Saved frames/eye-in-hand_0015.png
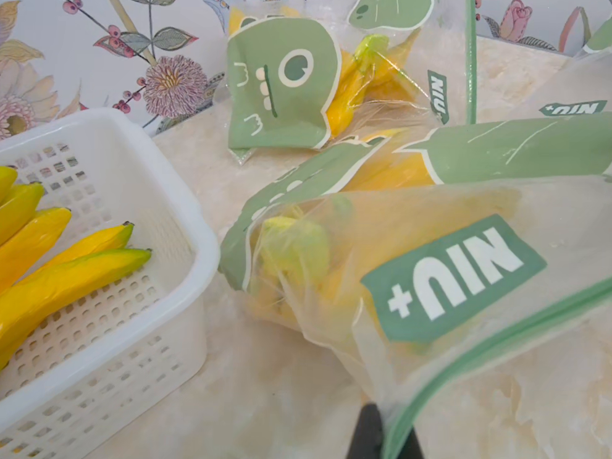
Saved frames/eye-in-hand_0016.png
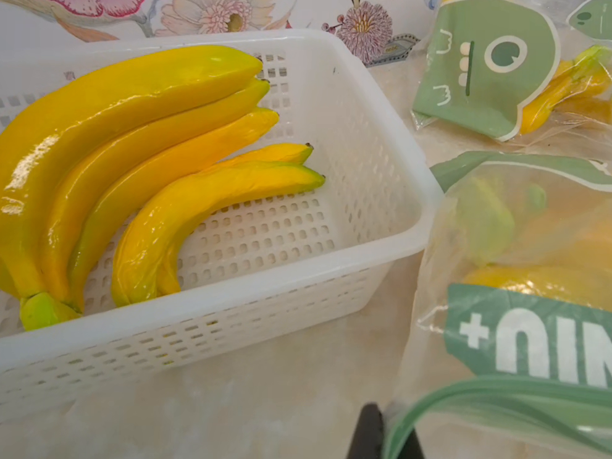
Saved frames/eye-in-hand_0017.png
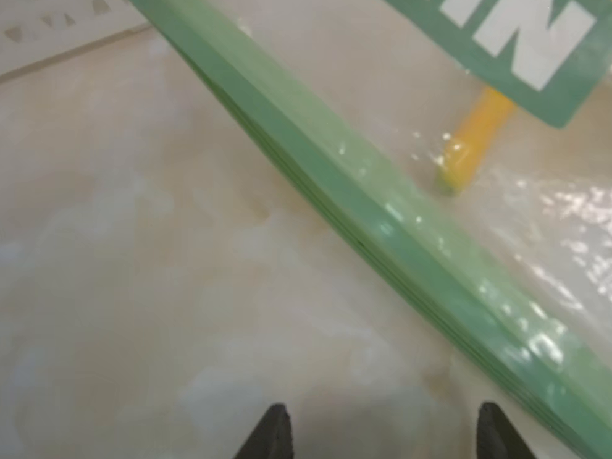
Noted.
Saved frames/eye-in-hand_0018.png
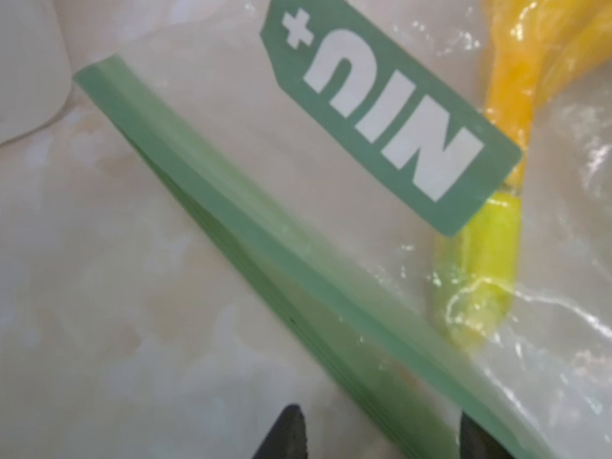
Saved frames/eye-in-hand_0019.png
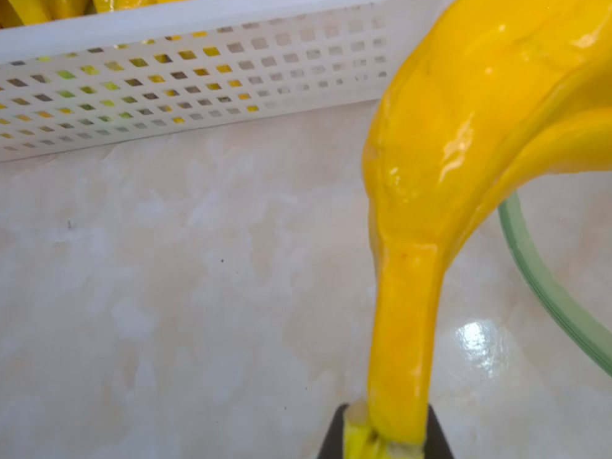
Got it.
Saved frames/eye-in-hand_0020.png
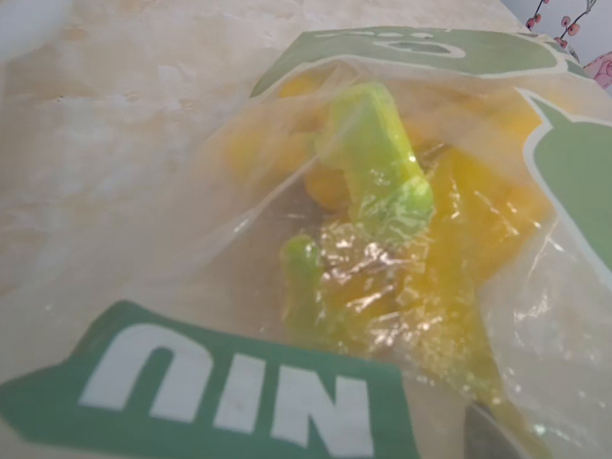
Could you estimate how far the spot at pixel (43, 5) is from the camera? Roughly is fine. Estimated at 5in.
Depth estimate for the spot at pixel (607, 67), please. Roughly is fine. Somewhere near 20in.
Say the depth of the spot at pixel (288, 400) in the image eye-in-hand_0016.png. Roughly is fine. Approximately 11in.
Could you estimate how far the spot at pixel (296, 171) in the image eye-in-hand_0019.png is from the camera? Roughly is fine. That's 10in.
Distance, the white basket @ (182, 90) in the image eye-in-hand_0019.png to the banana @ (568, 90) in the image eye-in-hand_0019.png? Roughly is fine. About 8in.
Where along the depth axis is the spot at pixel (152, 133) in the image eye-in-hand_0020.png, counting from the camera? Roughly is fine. 10in.
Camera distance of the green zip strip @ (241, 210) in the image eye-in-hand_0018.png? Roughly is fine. I'd say 5in.
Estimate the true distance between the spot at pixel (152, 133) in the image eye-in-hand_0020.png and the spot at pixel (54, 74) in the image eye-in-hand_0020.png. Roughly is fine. It comes to 2in.
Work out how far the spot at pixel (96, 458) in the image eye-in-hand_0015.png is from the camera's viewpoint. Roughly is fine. I'd estimate 12in.
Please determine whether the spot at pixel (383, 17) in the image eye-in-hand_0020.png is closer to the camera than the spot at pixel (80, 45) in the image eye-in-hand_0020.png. No
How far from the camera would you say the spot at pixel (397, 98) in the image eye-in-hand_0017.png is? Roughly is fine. It's roughly 5in from the lens.
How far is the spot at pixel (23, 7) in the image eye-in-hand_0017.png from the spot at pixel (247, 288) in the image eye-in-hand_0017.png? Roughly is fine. It's about 4in.
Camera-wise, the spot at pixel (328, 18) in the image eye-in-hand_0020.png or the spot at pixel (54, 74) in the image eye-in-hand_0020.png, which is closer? Pretty sure it's the spot at pixel (54, 74) in the image eye-in-hand_0020.png.
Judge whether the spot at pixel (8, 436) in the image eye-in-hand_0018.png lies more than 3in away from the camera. Yes
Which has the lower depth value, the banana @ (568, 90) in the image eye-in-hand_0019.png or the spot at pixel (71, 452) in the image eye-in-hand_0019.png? The banana @ (568, 90) in the image eye-in-hand_0019.png is nearer.
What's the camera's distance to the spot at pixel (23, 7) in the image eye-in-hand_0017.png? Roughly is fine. It's roughly 5in from the lens.
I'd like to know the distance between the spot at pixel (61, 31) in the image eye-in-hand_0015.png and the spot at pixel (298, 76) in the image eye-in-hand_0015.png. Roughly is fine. roughly 10in
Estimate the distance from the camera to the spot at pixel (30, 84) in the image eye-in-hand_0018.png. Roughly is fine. Roughly 5in.
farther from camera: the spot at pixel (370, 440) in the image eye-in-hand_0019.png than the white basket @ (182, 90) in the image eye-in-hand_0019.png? No
